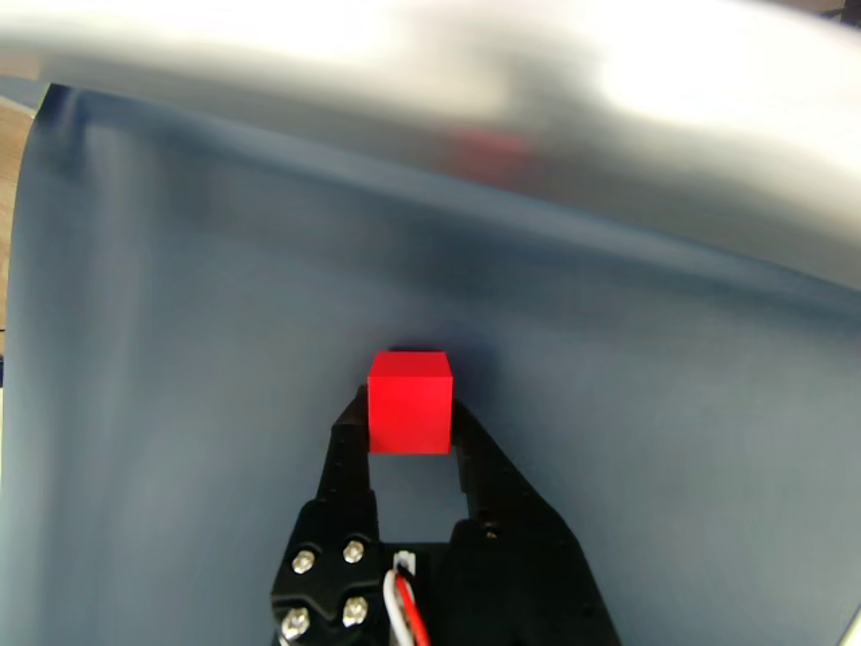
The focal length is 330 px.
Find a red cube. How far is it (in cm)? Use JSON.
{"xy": [410, 384], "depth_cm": 11.4}
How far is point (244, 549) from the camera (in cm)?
16.2
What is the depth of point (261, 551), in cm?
16.1
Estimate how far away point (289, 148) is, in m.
0.14
